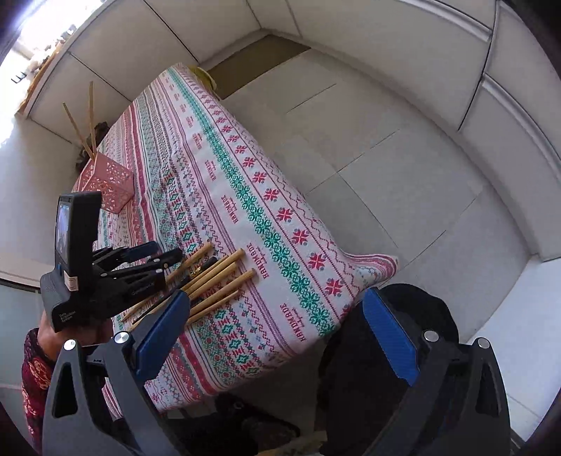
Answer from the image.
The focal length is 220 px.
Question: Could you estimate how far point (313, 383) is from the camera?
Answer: I'd estimate 45.5 centimetres.

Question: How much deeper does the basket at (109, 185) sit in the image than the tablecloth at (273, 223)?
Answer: Depth difference is 6.8 centimetres.

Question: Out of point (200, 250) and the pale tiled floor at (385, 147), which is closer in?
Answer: Point (200, 250).

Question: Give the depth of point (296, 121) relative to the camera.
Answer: The camera is 62.0 centimetres from point (296, 121).

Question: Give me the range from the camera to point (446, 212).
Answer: I'd say 41.8 centimetres.

